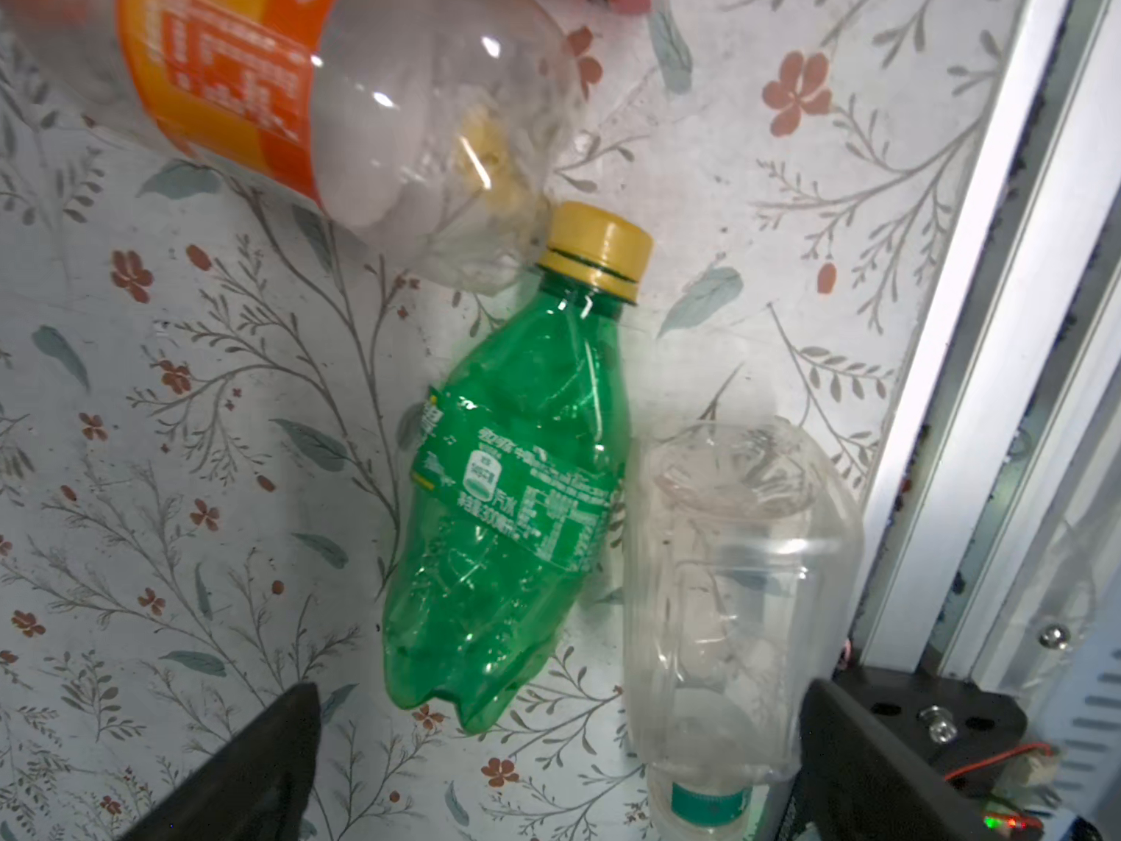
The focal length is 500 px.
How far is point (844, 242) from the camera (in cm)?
14.9
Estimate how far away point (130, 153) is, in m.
0.16
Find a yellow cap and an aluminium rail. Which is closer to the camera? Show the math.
Yellow cap: at (599, 247), depth ~ 13.0 cm
Aluminium rail: at (998, 367), depth ~ 15.7 cm
Depths: 13.0 < 15.7
Closer: yellow cap
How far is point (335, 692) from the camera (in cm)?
24.1
